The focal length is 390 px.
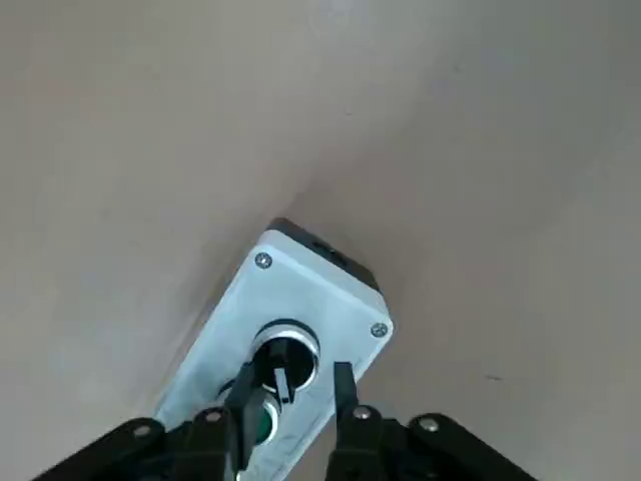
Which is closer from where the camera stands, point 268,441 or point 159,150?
point 268,441

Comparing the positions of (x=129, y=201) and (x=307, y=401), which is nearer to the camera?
(x=307, y=401)

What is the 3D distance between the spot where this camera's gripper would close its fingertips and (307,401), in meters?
0.022

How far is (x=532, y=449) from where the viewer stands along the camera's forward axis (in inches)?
10.00

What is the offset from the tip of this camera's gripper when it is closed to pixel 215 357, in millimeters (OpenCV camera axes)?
(-37, -5, 12)

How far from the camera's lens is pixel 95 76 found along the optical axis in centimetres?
20.3

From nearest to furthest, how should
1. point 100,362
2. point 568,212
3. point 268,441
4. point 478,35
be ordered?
point 268,441 < point 478,35 < point 568,212 < point 100,362

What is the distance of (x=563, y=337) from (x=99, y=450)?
0.246 meters

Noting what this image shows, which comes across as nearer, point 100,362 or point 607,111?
point 607,111

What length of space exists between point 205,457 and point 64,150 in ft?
0.648

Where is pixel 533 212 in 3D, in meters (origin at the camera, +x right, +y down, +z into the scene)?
(0.119, -0.017, 0.218)

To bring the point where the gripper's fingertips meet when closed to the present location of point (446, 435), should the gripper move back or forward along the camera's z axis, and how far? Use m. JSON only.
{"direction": "back", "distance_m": 0.059}

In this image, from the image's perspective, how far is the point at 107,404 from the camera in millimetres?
249

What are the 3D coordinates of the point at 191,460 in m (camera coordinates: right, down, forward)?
(-0.028, 0.047, 0.083)

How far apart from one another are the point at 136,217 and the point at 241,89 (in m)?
0.093

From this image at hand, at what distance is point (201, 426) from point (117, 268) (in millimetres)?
156

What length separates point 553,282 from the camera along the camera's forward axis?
0.745ft

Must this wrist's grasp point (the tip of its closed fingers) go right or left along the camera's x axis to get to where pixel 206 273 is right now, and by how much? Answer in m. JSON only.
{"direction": "left", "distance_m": 0.059}

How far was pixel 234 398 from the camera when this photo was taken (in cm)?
12.1

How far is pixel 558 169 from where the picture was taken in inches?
8.35

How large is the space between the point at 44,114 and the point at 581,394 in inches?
14.05

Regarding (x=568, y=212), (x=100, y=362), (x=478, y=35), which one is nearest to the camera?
(x=478, y=35)

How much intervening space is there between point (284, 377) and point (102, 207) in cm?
14.8

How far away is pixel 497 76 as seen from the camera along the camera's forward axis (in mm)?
201

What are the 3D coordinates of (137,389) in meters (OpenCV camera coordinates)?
(-0.118, 0.094, 0.246)

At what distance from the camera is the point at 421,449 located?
0.097m

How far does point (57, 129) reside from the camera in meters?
0.209
